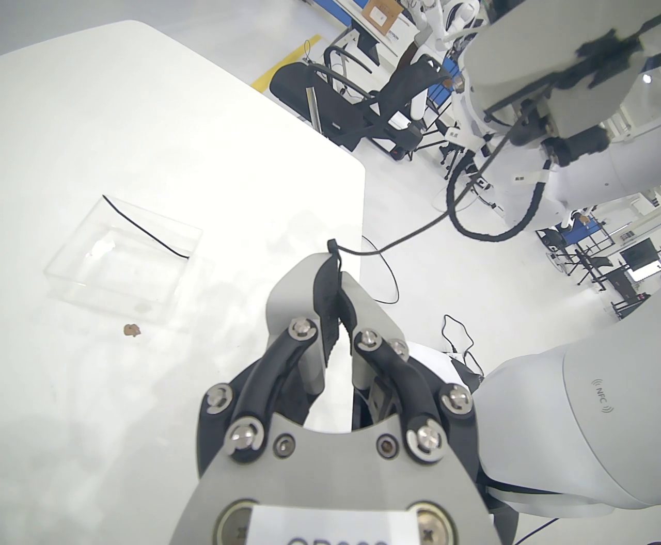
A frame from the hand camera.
distance camera to the small brown scrap at (132,329):
8in.
the point at (589,302) z-depth:
140in.
the point at (335,136) depth estimate:
43in.
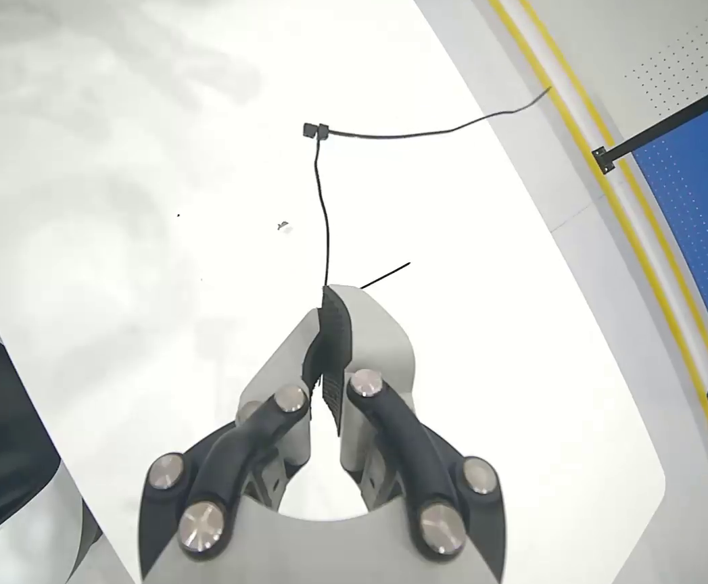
distance camera to the point at (596,228):
55in.
the point at (168,138) z-depth:
12in.
the point at (346,341) depth estimate:
4in.
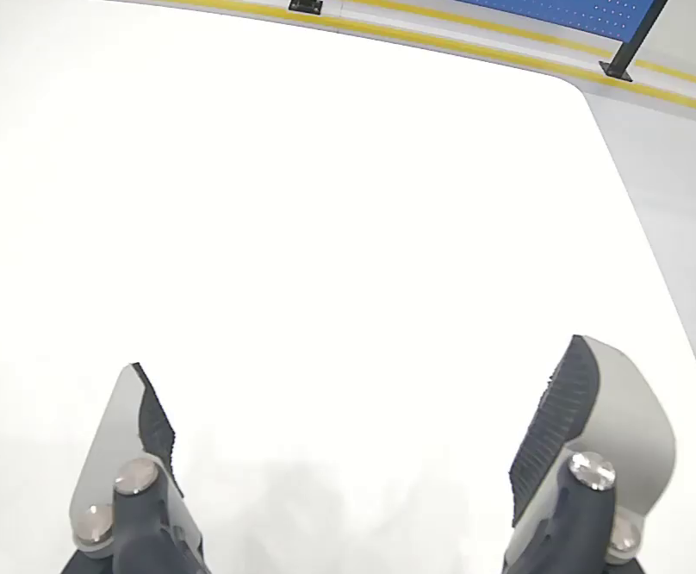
distance camera to the point at (141,113):
14in.
the point at (446,448) z-depth:
8in.
the point at (201,146) depth estimate:
13in.
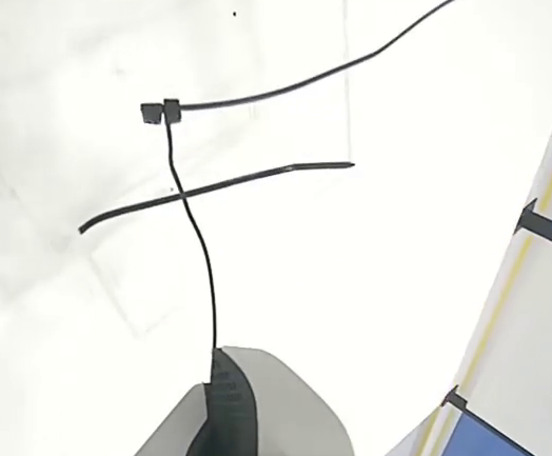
distance camera to the dark strip at (248,177):
9in.
the point at (496,397) z-depth:
132in.
the point at (389,375) depth estimate:
18in.
